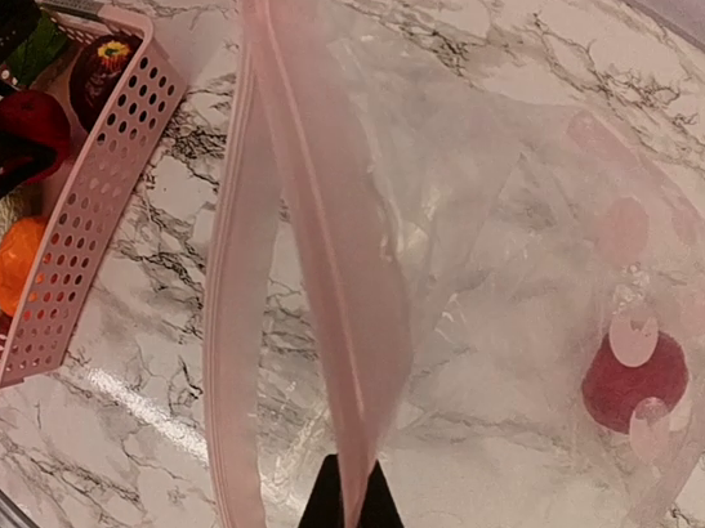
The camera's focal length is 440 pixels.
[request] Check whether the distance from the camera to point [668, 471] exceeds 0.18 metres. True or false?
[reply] True
